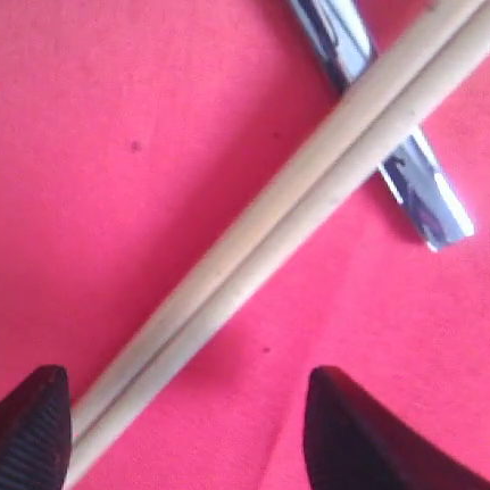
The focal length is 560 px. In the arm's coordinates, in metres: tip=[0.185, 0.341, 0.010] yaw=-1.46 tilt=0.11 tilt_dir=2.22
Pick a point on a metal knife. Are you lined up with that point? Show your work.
Metal knife: pixel (397, 158)
Where the gripper would land: (197, 360)
Gap right in the picture ≈ 0.039 m
Gap up in the picture ≈ 0.051 m
Picture right, in the arm's axes = (cos(yaw), sin(yaw)) = (cos(-1.46), sin(-1.46)) = (0.111, -0.994)
Picture up, in the arm's axes = (-sin(yaw), cos(yaw)) = (0.994, 0.111)
Move = gap right * picture right + gap up * picture up = 0.039 * (0.111, -0.994) + 0.051 * (0.994, 0.111) = (0.055, -0.033) m
Target = tip + move = (0.185, 0.341) + (0.055, -0.033) = (0.240, 0.308) m
Length of the move = sqrt(0.055^2 + (-0.033)^2) = 0.064 m
Lined up (within 0.02 m)? 0.064 >= 0.02, so no
